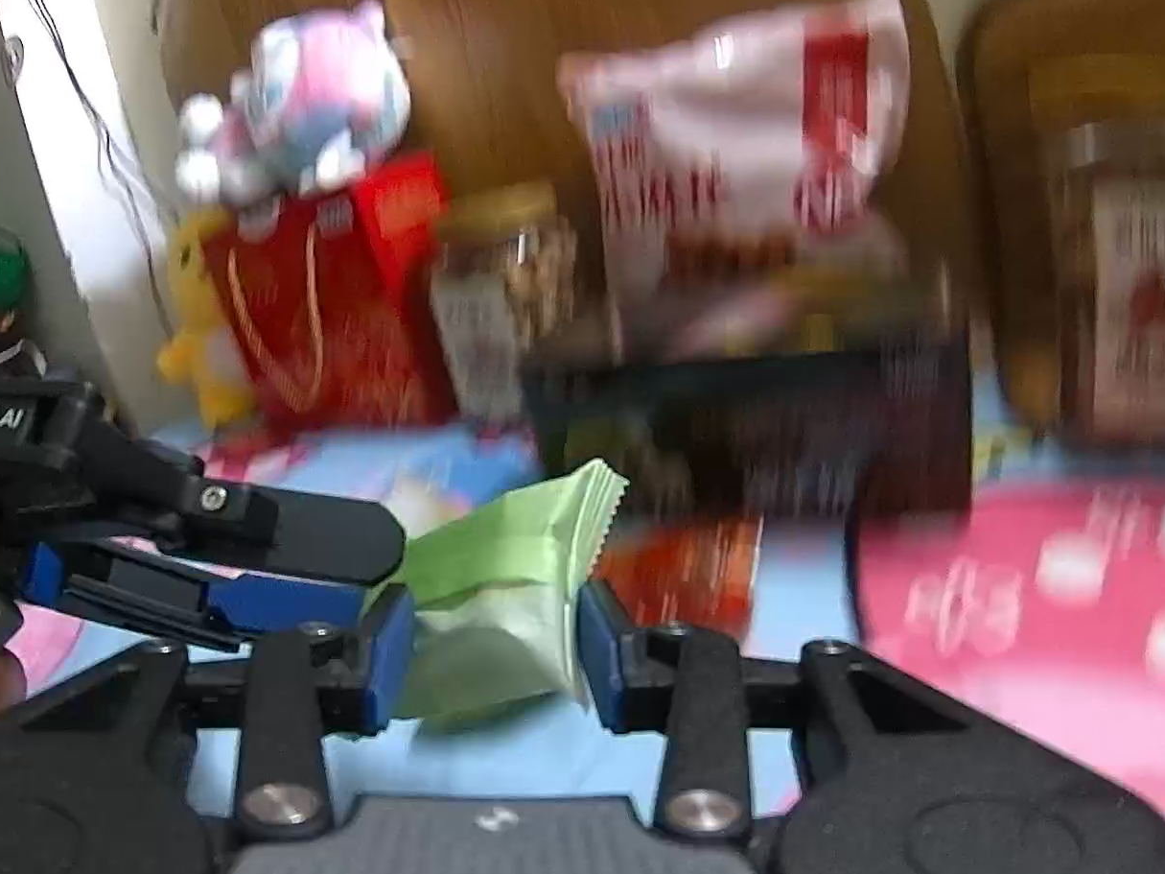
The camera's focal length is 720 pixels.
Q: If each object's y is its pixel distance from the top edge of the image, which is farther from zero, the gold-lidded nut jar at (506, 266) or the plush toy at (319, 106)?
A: the gold-lidded nut jar
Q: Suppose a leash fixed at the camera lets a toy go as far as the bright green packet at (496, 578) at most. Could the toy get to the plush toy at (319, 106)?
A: no
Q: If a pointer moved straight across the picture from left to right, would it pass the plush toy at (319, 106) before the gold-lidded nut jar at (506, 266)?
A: yes
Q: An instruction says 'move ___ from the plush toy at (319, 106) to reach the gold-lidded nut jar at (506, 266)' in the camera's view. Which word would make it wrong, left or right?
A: left
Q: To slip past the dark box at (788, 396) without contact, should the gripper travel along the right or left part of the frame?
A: left
